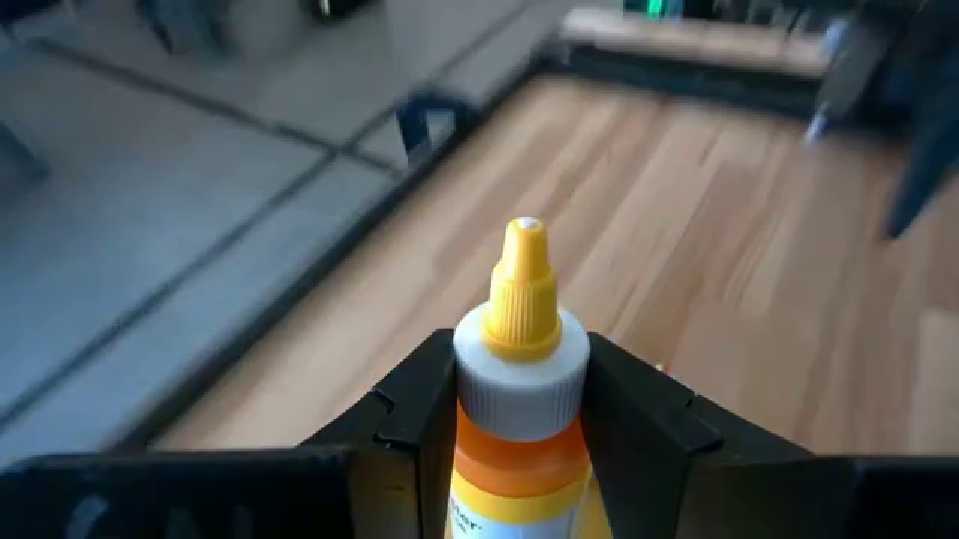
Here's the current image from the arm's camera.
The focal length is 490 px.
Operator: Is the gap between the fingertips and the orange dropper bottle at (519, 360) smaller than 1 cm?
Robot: No
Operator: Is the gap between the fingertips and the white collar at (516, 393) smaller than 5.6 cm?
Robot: Yes
